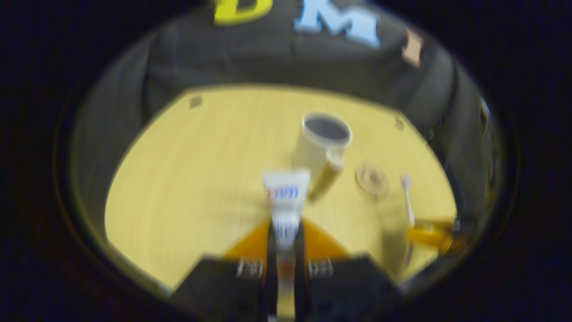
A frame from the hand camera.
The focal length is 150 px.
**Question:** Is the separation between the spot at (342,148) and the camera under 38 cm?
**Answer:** Yes.

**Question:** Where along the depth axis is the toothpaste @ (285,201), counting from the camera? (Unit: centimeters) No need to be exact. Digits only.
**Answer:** 13

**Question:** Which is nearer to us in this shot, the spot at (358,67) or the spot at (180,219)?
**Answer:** spot at (180,219)

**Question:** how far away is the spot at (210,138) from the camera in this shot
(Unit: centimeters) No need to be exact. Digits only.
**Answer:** 35

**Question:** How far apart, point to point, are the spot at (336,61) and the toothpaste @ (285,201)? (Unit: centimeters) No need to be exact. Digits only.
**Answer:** 67

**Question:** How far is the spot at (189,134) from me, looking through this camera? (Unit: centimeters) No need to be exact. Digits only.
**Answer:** 35

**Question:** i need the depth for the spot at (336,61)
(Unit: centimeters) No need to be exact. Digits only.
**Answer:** 44

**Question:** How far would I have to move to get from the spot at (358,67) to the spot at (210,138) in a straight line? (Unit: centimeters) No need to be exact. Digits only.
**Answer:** 69

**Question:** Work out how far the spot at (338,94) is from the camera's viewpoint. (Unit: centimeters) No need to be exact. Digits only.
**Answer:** 59

